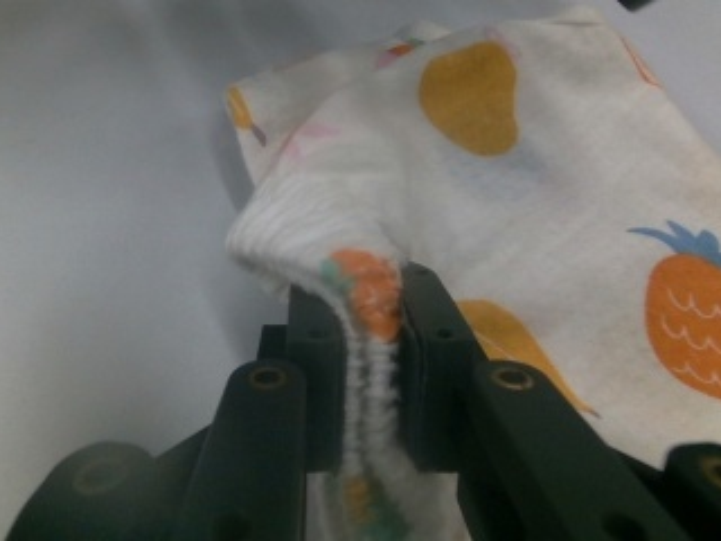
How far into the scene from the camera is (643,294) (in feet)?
0.33

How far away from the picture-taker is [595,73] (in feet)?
0.42

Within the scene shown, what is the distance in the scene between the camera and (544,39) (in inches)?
5.02

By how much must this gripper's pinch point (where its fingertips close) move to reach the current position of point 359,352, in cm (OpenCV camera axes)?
(0.2, 0.7, -3.0)

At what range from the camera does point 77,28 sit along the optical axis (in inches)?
6.14

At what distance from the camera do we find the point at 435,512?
8.0cm

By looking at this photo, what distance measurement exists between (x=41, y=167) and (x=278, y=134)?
0.07 m

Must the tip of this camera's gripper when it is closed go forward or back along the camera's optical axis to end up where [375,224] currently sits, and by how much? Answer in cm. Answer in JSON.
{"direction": "back", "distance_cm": 1.8}

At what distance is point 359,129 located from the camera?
0.361ft

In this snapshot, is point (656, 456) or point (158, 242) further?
point (158, 242)

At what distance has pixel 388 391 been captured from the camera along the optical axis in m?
0.08

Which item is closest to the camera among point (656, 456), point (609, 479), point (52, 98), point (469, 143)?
point (609, 479)

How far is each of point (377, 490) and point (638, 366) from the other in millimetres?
55

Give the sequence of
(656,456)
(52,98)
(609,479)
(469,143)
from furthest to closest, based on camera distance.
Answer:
(52,98), (469,143), (656,456), (609,479)

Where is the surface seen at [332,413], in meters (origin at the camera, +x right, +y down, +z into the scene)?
(-0.005, 0.022, 0.076)

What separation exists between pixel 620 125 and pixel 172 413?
0.13m

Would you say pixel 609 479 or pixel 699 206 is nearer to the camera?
pixel 609 479

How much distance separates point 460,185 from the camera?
111 mm

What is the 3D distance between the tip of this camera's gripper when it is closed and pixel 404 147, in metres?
0.04

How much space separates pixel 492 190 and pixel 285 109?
0.06m

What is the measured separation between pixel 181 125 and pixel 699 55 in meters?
0.18

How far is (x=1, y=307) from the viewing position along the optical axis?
11.4 centimetres

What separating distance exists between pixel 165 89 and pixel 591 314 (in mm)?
135

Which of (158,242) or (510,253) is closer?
(510,253)

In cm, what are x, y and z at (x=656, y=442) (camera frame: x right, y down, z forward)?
(5.3, 3.1, 9.3)

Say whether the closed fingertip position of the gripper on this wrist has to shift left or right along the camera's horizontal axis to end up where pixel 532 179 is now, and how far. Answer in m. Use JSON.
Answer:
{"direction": "right", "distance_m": 0.040}

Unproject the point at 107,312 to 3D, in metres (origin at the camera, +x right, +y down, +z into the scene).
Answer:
(-0.063, 0.010, 0.117)
